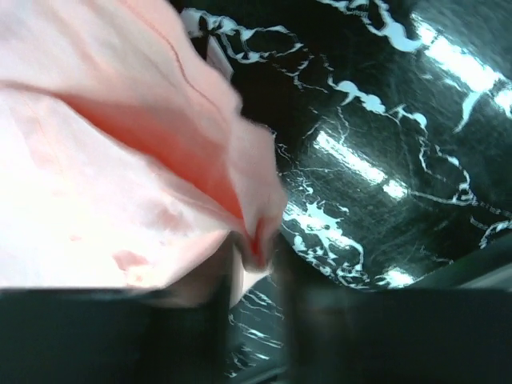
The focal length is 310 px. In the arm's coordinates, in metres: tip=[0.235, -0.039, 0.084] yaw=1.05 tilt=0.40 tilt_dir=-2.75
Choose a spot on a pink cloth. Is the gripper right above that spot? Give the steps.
Pink cloth: pixel (134, 164)
Going straight down, the gripper lands at: (293, 160)
Error right in the image ≈ -0.123 m
Error up in the image ≈ -0.020 m
Image right, in the arm's axes = (cos(yaw), sin(yaw)) = (cos(1.05), sin(1.05)) = (0.498, 0.867)
Image up, in the arm's axes = (-sin(yaw), cos(yaw)) = (-0.867, 0.498)
Move = error right × image right + error up × image up = -0.123 × (0.498, 0.867) + (-0.020) × (-0.867, 0.498) = (-0.044, -0.117) m
Target = tip + move = (0.235, -0.039) + (-0.044, -0.117) = (0.191, -0.156) m
Distance to move = √((-0.044)² + (-0.117)²) = 0.125 m
Lined up (within 0.02 m)? 0.125 ≥ 0.02, so no
